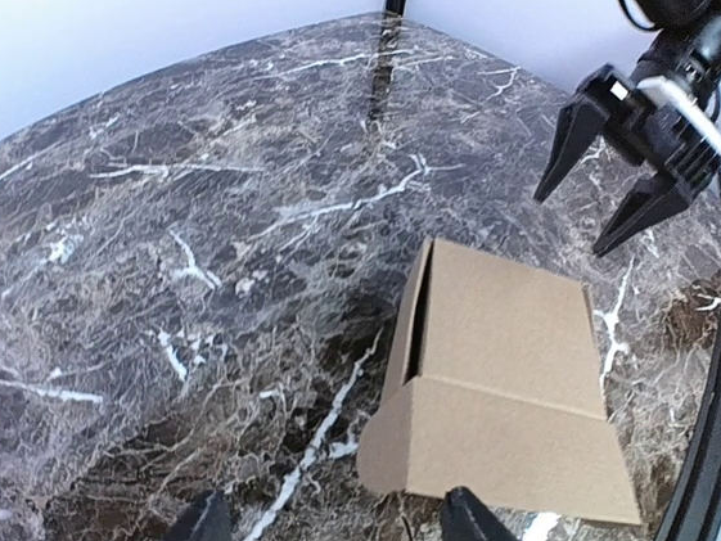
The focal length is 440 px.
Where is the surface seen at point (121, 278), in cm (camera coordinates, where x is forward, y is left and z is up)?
(28.6, 17.2, -0.5)

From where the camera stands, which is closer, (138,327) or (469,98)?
(138,327)

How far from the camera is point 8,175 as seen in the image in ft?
1.121

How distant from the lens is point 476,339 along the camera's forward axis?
0.207 metres

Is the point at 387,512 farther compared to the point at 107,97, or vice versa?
the point at 107,97

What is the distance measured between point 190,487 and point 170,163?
28.8 cm

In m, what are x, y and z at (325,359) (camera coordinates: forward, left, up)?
(0.271, 0.021, -0.055)

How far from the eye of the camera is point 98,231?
1.021 ft

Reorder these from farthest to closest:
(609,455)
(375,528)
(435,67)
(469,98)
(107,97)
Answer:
(435,67) > (469,98) > (107,97) > (375,528) > (609,455)

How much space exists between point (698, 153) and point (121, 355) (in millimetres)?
342

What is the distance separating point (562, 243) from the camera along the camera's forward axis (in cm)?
37.6

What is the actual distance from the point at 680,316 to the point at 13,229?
610 mm

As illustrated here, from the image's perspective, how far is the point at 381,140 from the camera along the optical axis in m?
0.436

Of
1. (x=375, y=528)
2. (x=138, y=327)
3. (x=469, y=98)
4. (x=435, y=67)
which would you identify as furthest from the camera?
(x=435, y=67)

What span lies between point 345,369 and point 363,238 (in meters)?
0.115

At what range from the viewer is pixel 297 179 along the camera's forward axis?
14.94 inches

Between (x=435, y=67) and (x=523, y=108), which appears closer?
(x=523, y=108)

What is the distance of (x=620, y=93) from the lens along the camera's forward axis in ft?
0.750

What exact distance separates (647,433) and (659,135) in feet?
0.695

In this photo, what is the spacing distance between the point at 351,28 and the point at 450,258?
1.871 ft

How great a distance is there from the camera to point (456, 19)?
29.85 inches

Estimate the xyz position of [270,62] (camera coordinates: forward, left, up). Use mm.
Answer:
(535, 116, 278)

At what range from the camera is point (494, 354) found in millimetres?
203
